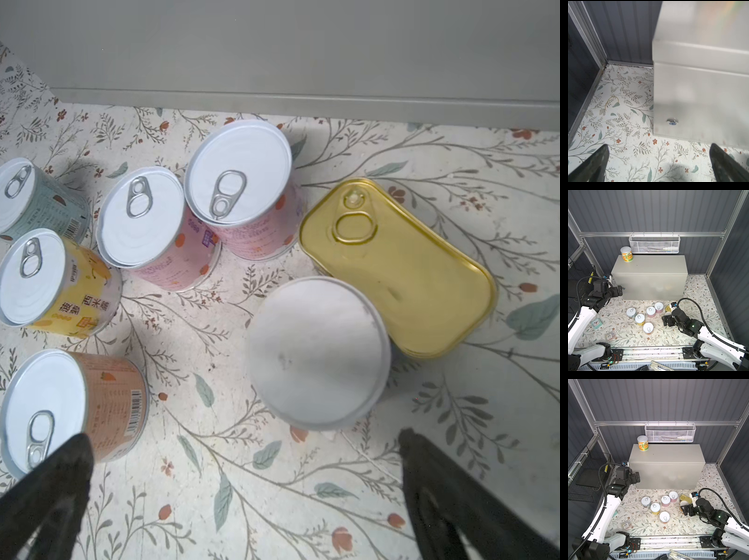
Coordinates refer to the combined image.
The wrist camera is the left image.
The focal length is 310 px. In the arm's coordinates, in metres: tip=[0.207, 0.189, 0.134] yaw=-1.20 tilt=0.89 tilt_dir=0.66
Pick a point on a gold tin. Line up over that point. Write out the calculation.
Gold tin: at (398, 266)
Going straight down, the gripper lands at: (309, 425)
Error right in the picture ≈ 0.061 m
Error up in the picture ≈ 0.075 m
Picture right, in the arm's axes = (cos(yaw), sin(yaw)) = (cos(-1.20), sin(-1.20)) = (0.362, -0.932)
Picture up, in the arm's axes = (-sin(yaw), cos(yaw)) = (0.932, 0.362)
Move = error right × picture right + error up × picture up = 0.061 × (0.362, -0.932) + 0.075 × (0.932, 0.362) = (0.092, -0.030) m
Goal = tip + move = (0.207, 0.189) + (0.092, -0.030) = (0.299, 0.159) m
Length of the move = √(0.092² + (-0.030)²) = 0.097 m
Lined up already (within 0.02 m)? 0.097 ≥ 0.02, so no
